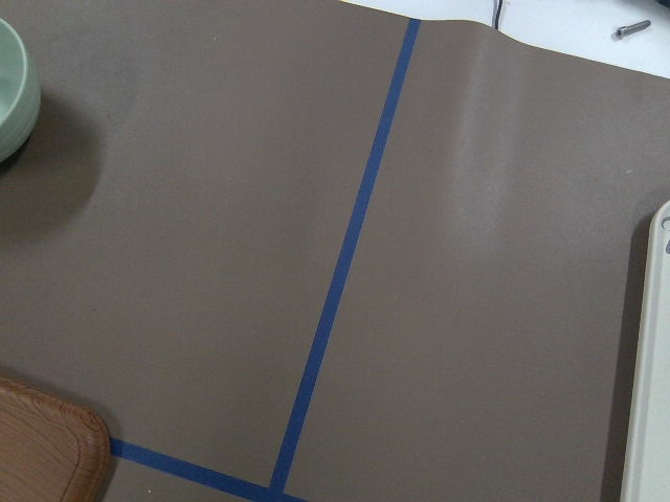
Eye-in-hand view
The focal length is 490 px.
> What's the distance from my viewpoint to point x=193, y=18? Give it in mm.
Approximately 426 mm.
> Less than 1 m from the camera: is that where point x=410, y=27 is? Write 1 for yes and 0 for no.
1
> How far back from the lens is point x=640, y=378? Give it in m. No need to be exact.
Estimated at 0.33 m.
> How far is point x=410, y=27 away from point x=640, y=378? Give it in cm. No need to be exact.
The distance is about 33 cm.
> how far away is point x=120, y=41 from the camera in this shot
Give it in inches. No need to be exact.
The depth is 17 in.
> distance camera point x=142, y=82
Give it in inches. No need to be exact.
The depth is 16 in.
